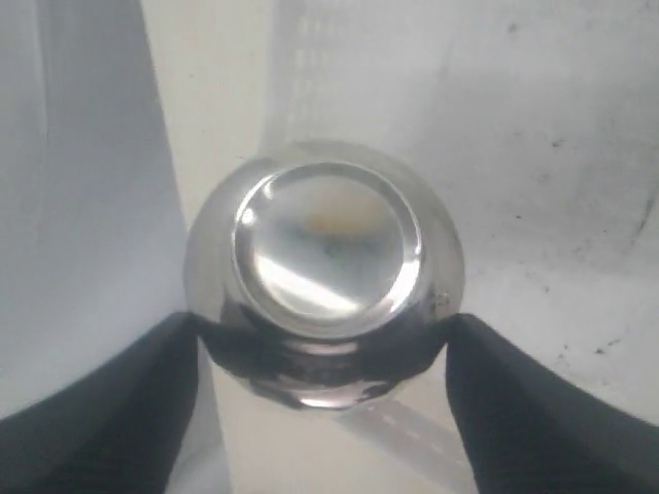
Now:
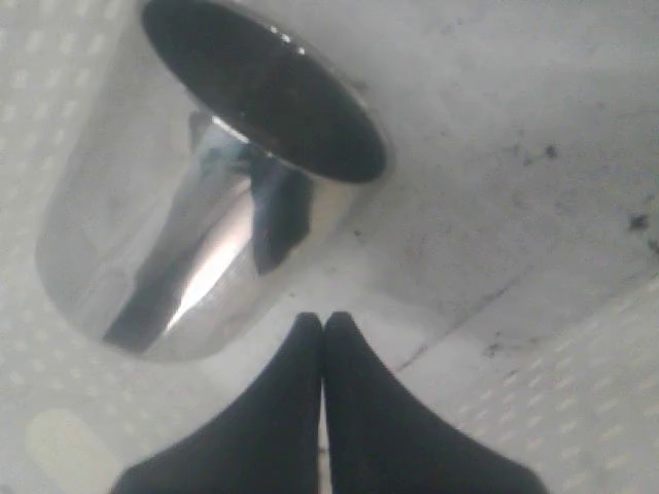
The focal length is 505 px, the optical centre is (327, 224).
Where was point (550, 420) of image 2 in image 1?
out of view
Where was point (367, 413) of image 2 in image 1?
on the gripper
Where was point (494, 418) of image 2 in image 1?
out of view
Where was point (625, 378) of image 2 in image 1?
out of view
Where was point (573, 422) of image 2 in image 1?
out of view
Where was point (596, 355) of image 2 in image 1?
out of view
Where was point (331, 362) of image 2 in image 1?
on the gripper
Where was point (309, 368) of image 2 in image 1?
on the gripper
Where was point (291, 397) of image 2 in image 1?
on the gripper
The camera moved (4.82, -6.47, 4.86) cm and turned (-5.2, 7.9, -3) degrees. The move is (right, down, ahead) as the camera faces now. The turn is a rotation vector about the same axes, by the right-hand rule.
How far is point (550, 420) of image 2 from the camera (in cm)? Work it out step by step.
In image 1: out of view, so can't triangulate
Estimated depth ≈ 17.8 cm
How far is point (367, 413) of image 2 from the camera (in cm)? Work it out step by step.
In image 1: it moves with the camera, so can't triangulate
Estimated depth ≈ 7.3 cm
